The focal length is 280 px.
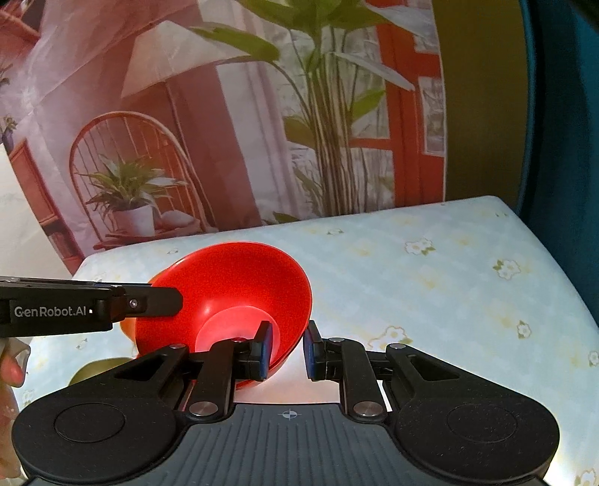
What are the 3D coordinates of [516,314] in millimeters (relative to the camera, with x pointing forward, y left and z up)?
(248, -273, -64)

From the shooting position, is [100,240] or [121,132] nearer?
[121,132]

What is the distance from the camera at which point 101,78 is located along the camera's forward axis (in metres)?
0.413

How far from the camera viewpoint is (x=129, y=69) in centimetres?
40.5

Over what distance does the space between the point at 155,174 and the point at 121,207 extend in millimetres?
164

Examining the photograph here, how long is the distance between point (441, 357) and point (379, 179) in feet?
1.186

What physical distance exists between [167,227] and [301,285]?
58.8 cm

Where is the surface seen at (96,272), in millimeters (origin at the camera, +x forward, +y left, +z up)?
(544, 448, -26)

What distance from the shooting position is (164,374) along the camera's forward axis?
6.8cm

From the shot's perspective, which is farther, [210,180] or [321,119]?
[210,180]

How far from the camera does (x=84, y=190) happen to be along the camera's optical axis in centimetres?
61.9

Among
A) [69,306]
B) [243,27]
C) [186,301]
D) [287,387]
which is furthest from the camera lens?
[243,27]

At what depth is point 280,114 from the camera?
462 millimetres

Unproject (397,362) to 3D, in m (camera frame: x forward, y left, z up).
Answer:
(0.078, -0.034, -0.031)

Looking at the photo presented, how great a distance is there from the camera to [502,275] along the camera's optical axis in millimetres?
299

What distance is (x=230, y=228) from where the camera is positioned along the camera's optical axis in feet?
2.143

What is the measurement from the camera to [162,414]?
0.051 metres

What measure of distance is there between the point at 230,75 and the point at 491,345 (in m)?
0.566

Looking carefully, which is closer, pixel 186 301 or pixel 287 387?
pixel 186 301

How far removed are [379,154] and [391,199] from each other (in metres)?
0.095

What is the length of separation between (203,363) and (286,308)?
0.337 ft

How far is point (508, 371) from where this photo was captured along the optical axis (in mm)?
206

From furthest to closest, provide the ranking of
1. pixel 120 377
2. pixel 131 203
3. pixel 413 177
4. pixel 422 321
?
1. pixel 131 203
2. pixel 413 177
3. pixel 422 321
4. pixel 120 377
